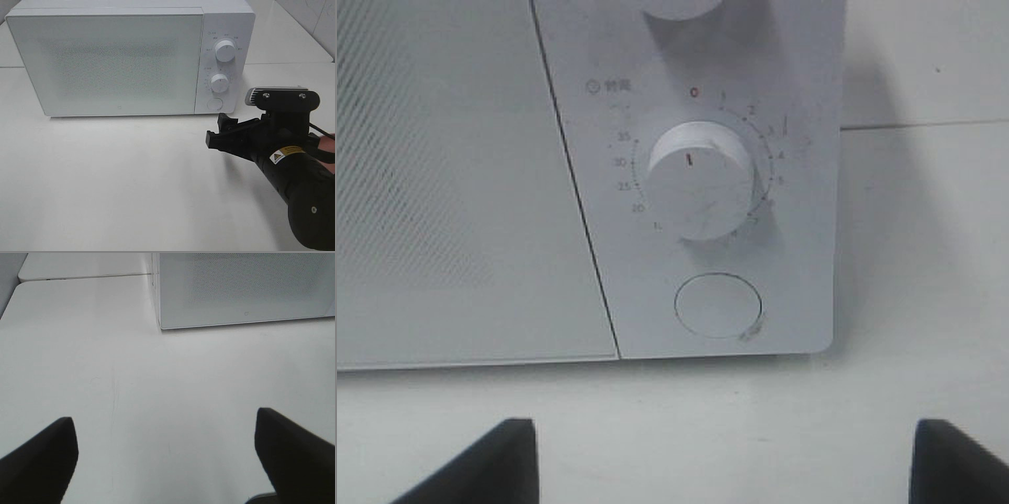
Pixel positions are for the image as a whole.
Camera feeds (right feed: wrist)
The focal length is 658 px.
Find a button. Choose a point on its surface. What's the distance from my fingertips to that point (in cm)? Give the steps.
Where the fingertips would meet: pixel (727, 463), depth: about 12.0 cm
Button: pixel (717, 306), depth: about 26.8 cm
Forward = object depth - fingertip depth = 26.8 - 12.0 = 14.8 cm
Right of the fingertips: about -0.4 cm
Down from the fingertips: about -2.5 cm
Total distance = sqrt(forward^2 + right^2 + down^2) = sqrt(14.8^2 + (-0.4)^2 + (-2.5)^2) = 15.0 cm
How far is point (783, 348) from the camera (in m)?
0.28
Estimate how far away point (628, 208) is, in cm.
24.2
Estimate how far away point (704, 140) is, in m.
0.21
